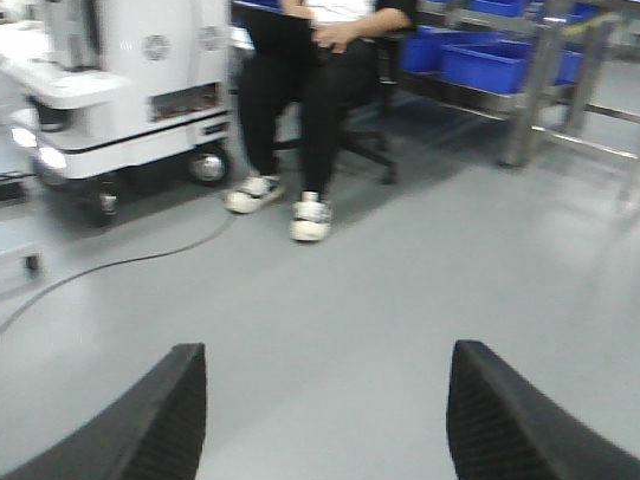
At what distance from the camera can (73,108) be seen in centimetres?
196.2

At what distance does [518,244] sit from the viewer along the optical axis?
85.89 inches

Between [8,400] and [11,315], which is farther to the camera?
[11,315]

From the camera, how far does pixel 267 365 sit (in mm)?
1558

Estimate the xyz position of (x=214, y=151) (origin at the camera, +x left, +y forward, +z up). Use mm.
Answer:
(441, 2454, 369)

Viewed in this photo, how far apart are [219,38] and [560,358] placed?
1620 mm

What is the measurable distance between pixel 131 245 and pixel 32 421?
795mm

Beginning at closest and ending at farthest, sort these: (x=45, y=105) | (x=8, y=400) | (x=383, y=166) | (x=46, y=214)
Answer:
(x=8, y=400) → (x=45, y=105) → (x=46, y=214) → (x=383, y=166)

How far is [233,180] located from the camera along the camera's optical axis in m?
2.550

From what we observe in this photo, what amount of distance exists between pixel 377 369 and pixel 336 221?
81.7 centimetres

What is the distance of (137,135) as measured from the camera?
2134mm

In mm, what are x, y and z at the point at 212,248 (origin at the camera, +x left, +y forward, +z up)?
(378, 2057, -31)

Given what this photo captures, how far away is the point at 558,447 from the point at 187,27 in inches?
87.44

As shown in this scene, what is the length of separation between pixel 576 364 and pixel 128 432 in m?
1.748

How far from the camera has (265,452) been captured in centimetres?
132.2

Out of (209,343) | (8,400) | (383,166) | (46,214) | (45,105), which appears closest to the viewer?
(8,400)

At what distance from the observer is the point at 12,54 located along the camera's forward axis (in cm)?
224.4

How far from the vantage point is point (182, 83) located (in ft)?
7.157

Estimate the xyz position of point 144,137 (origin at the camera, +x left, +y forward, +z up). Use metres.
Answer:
(0.639, 2.149, 0.374)

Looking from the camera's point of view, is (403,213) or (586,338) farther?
(403,213)

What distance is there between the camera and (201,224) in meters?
2.202

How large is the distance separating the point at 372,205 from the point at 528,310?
80.8cm

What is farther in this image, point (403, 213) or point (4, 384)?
point (403, 213)
